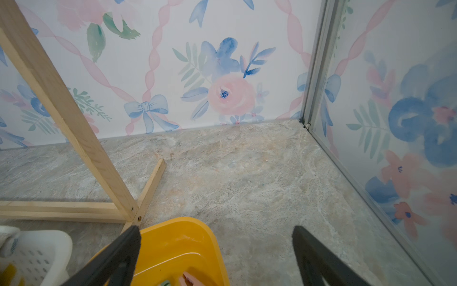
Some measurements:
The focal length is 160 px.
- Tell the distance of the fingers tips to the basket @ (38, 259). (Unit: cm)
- 22 centimeters
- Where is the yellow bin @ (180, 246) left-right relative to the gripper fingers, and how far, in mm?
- left by 56 millimeters
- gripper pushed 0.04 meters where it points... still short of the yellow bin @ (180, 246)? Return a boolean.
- true
